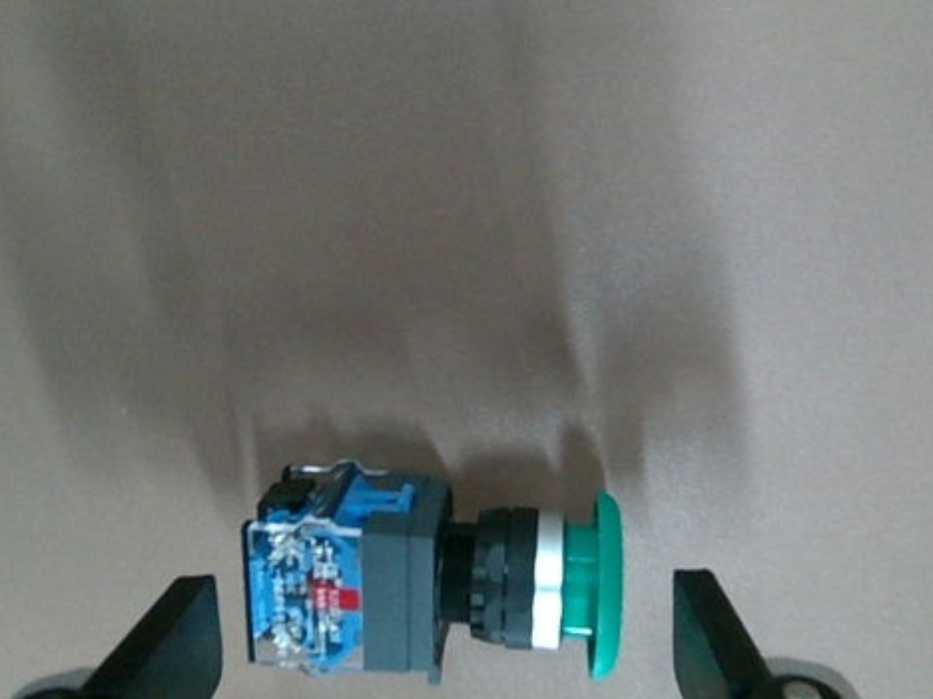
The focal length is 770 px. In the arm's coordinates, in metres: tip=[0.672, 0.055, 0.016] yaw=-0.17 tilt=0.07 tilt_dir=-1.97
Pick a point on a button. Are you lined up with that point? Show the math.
Button: pixel (389, 594)
Going straight down, the gripper lands at: (446, 586)
Offset right in the picture: about -0.011 m
Offset up in the picture: about 0.003 m
Picture right, in the arm's axes = (cos(yaw), sin(yaw)) = (cos(-0.17), sin(-0.17)) = (0.986, -0.169)
Picture up, in the arm's axes = (-sin(yaw), cos(yaw)) = (0.169, 0.986)
Move = offset right * picture right + offset up * picture up = -0.011 * (0.986, -0.169) + 0.003 * (0.169, 0.986) = (-0.010, 0.005) m
Goal = tip + move = (0.672, 0.055) + (-0.010, 0.005) = (0.662, 0.060) m
Length of the move = sqrt((-0.010)^2 + 0.005^2) = 0.011 m
Lined up (within 0.02 m)? 0.011 < 0.02, so yes
